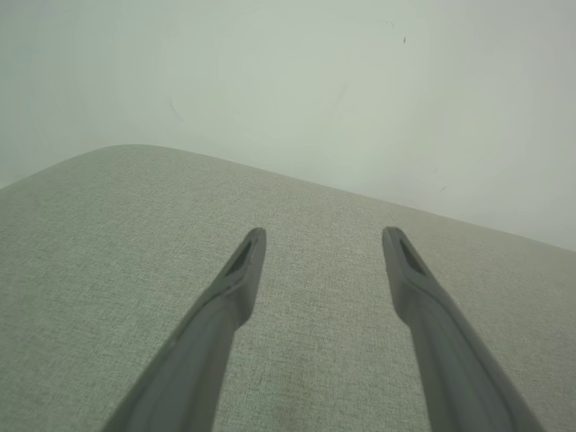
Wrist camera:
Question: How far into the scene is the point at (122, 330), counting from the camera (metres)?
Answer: ~0.20 m

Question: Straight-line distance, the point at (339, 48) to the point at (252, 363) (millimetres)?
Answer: ~519 mm

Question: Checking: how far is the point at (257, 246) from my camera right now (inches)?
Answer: ~4 in

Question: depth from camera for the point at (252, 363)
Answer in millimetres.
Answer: ~189 mm

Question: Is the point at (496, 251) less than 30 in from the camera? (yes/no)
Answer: Yes

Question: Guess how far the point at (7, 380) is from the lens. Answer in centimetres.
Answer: ~16 cm

